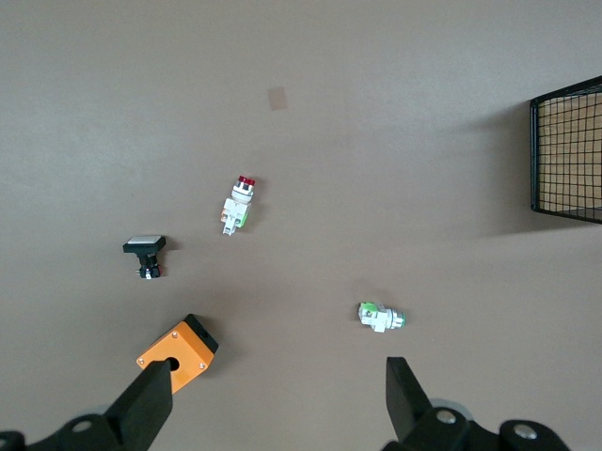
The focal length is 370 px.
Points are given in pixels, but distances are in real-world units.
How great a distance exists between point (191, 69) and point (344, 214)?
0.294 meters

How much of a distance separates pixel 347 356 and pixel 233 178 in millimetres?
326

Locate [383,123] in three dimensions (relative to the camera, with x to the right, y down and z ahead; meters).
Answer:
(0.111, -0.148, 0.508)

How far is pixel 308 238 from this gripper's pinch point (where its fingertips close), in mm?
379

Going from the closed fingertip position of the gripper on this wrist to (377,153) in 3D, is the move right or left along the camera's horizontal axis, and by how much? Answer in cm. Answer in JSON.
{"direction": "right", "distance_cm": 11.5}

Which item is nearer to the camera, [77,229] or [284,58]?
[284,58]

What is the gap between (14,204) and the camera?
539 millimetres

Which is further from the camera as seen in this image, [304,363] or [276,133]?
[304,363]

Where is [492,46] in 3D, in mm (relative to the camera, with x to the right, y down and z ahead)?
(255, -248, 488)

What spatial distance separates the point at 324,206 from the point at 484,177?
0.234 metres

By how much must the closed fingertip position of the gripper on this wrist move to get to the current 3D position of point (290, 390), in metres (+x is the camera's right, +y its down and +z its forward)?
(-0.012, 0.197, 0.421)

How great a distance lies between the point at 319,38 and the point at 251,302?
1.277 feet

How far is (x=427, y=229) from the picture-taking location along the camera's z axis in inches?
21.03

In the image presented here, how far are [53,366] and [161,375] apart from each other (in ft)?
1.945

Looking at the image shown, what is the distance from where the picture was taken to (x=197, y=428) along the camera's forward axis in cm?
60.2

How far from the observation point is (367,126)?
50.9cm

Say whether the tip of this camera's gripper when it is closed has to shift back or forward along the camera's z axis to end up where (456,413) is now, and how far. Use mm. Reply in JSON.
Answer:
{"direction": "back", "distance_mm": 60}

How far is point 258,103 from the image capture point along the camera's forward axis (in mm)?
507

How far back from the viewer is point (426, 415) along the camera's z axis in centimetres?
10.9

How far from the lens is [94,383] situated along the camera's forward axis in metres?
0.590

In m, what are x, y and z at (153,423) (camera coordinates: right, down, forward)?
(-0.055, 0.071, 0.132)

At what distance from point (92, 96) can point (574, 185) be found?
0.690 metres

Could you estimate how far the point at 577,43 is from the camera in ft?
1.594

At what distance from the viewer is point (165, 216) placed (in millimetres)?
538

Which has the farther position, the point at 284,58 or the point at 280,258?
the point at 280,258
